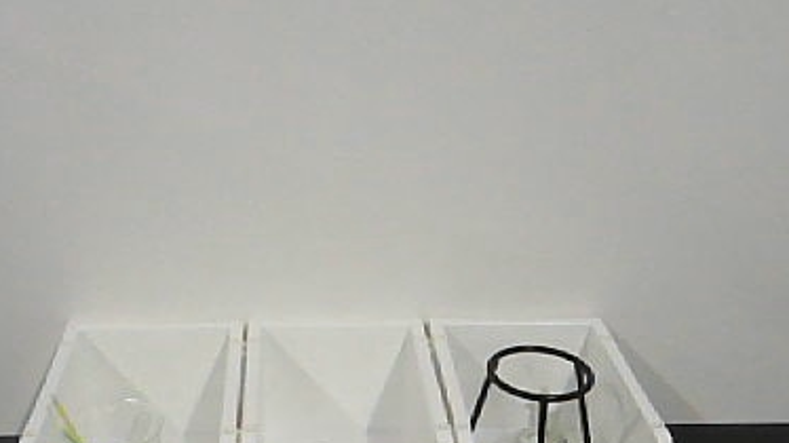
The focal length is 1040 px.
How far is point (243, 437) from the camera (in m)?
0.756
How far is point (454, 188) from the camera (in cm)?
86.6
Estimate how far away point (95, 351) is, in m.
0.901
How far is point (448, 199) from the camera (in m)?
0.870
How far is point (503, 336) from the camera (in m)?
0.908
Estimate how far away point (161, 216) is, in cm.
87.1
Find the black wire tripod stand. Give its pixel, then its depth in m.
(574, 395), 0.935 m
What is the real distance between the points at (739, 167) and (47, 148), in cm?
57.6
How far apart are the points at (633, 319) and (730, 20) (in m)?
0.264
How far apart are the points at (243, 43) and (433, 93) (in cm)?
15.7
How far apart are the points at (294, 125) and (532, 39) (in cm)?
20.1
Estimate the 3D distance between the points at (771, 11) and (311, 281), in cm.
42.9
